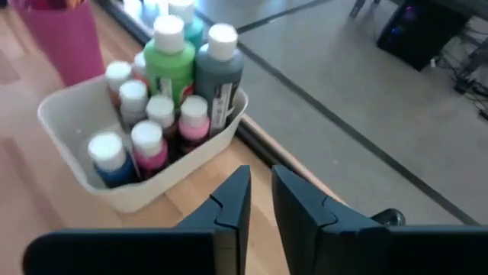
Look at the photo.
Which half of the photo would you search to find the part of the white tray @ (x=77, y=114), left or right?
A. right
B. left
B
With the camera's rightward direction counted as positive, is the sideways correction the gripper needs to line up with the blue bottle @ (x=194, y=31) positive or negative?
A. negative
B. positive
A
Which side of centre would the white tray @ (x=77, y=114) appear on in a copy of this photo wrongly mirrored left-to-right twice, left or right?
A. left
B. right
A
